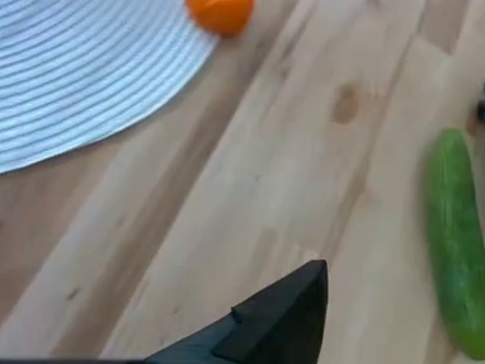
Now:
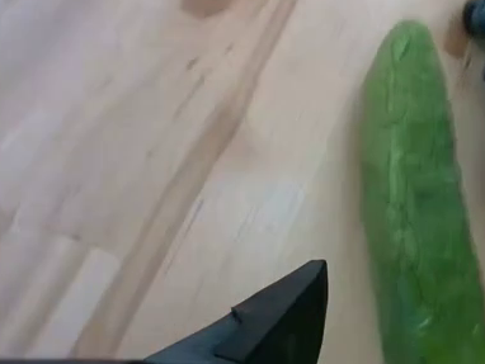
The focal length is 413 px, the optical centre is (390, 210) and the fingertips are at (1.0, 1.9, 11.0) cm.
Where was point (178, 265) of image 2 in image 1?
[342, 257]
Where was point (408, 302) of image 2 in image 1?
[454, 274]
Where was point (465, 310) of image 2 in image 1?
[481, 278]
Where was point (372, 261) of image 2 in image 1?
[433, 256]
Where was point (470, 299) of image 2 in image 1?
[483, 273]
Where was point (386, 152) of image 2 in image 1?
[443, 202]
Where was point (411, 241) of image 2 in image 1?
[456, 247]
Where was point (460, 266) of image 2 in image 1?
[478, 258]
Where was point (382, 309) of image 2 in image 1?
[438, 278]
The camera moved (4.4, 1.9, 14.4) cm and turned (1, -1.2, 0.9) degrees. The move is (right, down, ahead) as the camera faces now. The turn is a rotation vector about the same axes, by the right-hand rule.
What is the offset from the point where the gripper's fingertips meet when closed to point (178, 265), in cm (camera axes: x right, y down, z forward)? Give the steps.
Same point in image 1: (342, 257)
Lens distortion: small
With the camera's turn undone = (342, 257) rotated by (-1, 1.2, -0.9) degrees = (351, 265)
Parallax in x = 351 − 178 = 173 px
Pixels from centre = 351 − 390 = -39 px
Depth = (focal length × move right − pixels from centre × move ahead) / parallax = (413 × 4.4 − (-39) × 14.4) / 173 = (1817.2 − (-561.6)) / 173 = 2378.8 / 173 = 13.8 cm
Right of the camera = (x − centre x) × depth / focal length = (178 − 390) × 13.8 / 413 = -7.1 cm
Down from the camera = (y − centre y) × depth / focal length = (265 − 210) × 13.8 / 413 = 1.8 cm
Offset = (right, down, depth) − fingertips = (-7.1, 1.8, 13.8) − (1.0, 1.9, 11.0) = (-8.1, -0.1, 2.8) cm
Between the fingers? no
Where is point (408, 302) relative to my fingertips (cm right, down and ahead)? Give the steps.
Same point in image 1: (454, 274)
Lens distortion: small
With the camera's turn undone = (454, 274) rotated by (-1, 1.2, -0.9) degrees = (464, 281)
Parallax in x = 464 − 408 = 56 px
Pixels from centre = 464 − 390 = 74 px
Depth = (focal length × move right − pixels from centre × move ahead) / parallax = (413 × 4.4 − 74 × 14.4) / 56 = (1817.2 − 1065.6) / 56 = 751.6 / 56 = 13.4 cm
Right of the camera = (x − centre x) × depth / focal length = (408 − 390) × 13.4 / 413 = 0.6 cm
Down from the camera = (y − centre y) × depth / focal length = (302 − 210) × 13.4 / 413 = 3.0 cm
Offset = (right, down, depth) − fingertips = (0.6, 3.0, 13.4) − (1.0, 1.9, 11.0) = (-0.4, 1.1, 2.4) cm
Between the fingers? no
